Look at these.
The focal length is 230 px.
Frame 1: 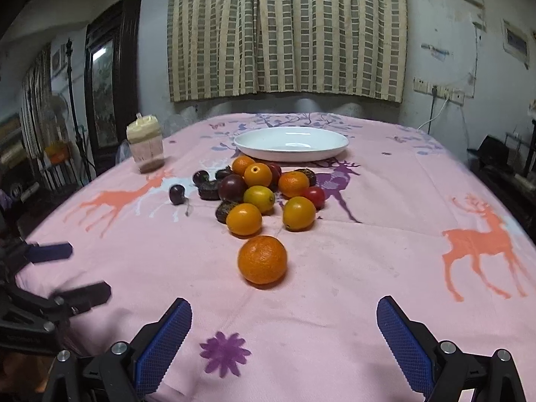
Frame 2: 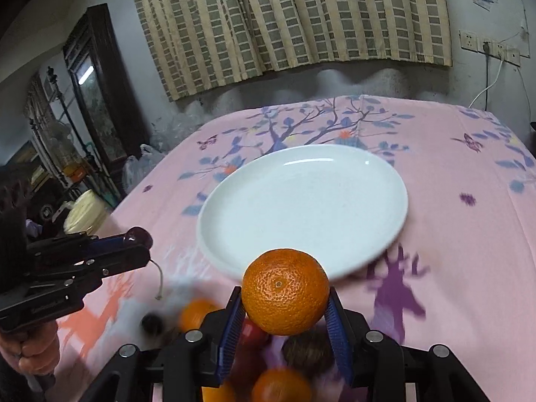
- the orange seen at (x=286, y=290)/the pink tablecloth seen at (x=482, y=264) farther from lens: pink tablecloth
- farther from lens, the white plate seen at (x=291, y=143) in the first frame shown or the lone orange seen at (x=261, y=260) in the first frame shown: white plate
